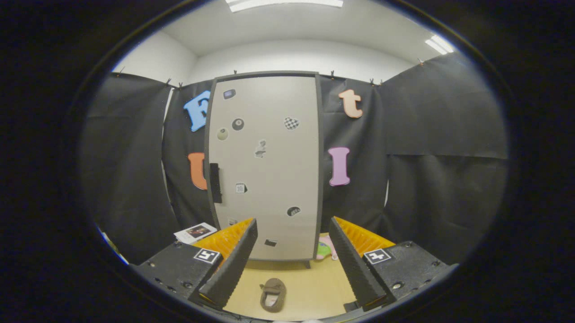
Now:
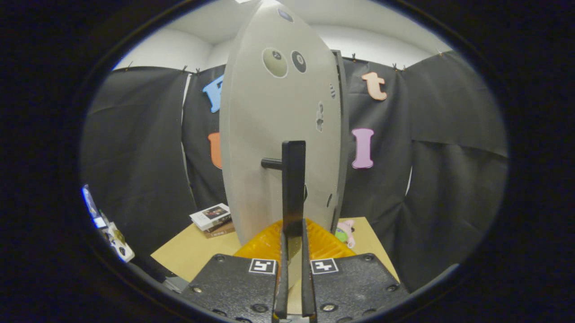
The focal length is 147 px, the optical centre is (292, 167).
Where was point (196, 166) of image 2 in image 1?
[177, 185]
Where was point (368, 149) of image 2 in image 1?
[344, 167]
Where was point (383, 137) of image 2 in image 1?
[359, 154]
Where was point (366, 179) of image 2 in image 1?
[343, 196]
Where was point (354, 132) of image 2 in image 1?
[330, 151]
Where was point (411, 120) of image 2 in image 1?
[386, 135]
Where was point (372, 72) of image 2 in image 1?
[348, 90]
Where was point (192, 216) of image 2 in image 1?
[176, 234]
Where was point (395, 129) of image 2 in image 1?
[370, 145]
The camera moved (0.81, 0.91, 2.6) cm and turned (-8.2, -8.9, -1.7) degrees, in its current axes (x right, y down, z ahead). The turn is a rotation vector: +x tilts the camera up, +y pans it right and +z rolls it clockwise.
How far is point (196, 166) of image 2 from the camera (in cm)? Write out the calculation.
Match in image 1: (177, 185)
Lens distortion: too large to triangulate
Estimated depth ≈ 100.6 cm
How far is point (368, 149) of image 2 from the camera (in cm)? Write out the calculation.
Match in image 1: (344, 167)
Lens distortion: too large to triangulate
Estimated depth ≈ 92.5 cm
